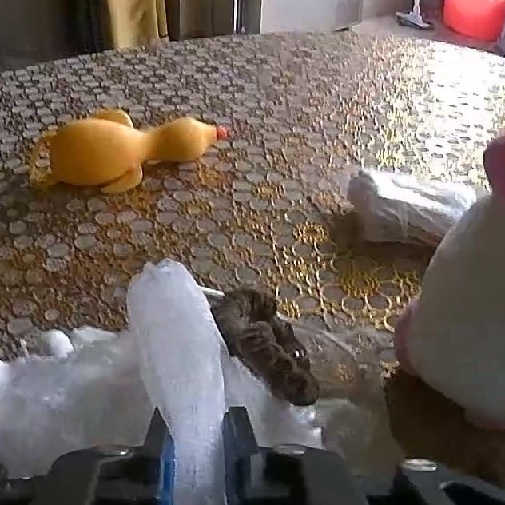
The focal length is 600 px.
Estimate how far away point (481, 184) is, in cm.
36.7
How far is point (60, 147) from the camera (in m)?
0.339
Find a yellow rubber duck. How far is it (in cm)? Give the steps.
Pixel: (100, 151)
Edge pixels: (124, 191), (131, 121)
Span in the image = sqrt((131 - 124)^2 + (191 - 121)^2) = 70 px
Real span ≈ 4.3 cm
Distance = focal length * real span / span in the image = 600 * 4.3 / 70 = 36.9 cm
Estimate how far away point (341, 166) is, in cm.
37.4
